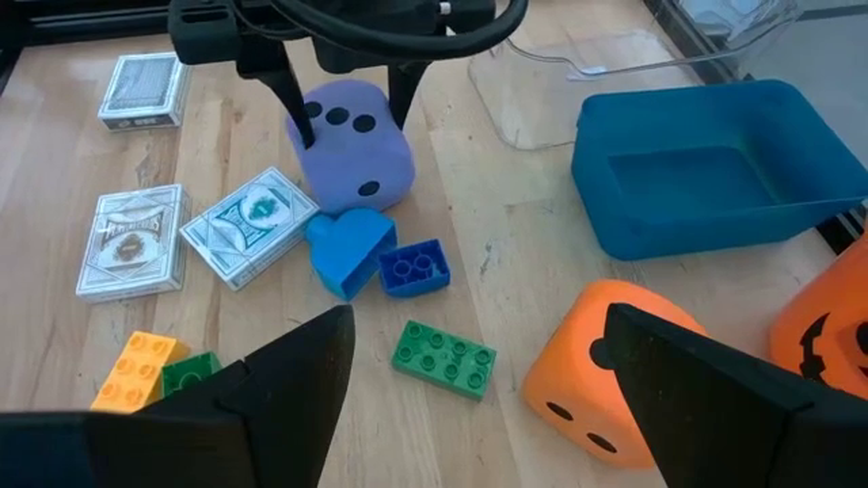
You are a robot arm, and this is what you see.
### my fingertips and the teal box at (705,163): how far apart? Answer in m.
0.388 metres

